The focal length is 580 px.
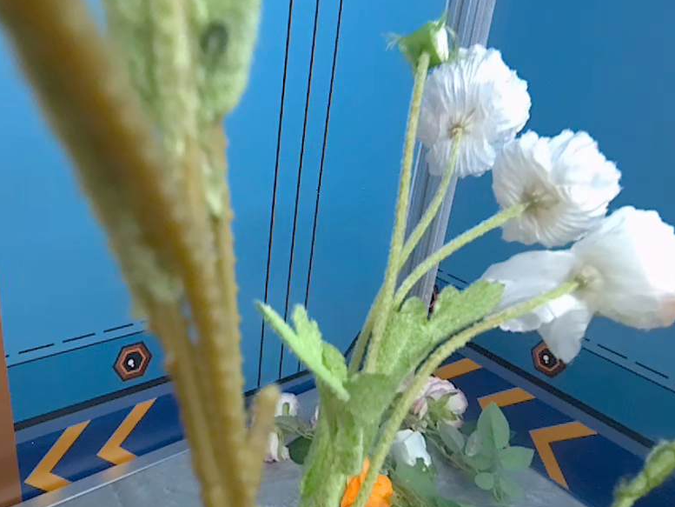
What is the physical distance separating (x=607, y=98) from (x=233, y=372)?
29.02 inches

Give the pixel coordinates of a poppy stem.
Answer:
[208, 375]

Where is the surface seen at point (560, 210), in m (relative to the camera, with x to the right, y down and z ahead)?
(0.091, -0.016, 0.264)

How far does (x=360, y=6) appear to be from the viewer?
70.3 centimetres

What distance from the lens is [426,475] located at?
67.0 cm

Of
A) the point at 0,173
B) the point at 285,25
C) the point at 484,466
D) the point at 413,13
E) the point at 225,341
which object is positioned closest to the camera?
the point at 225,341

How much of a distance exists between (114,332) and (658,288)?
0.521 metres

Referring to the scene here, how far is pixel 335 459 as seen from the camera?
180 mm

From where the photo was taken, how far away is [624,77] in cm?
69.9

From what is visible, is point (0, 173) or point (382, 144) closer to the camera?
point (0, 173)

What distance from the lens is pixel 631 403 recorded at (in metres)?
0.735

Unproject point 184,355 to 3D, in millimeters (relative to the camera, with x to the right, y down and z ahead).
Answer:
(-17, 11, 63)

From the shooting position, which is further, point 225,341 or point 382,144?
point 382,144

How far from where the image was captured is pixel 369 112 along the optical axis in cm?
77.2

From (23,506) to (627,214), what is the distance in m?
0.604

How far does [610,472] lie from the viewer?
764 millimetres

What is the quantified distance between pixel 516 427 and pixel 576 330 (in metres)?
0.647

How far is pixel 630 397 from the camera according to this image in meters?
0.737
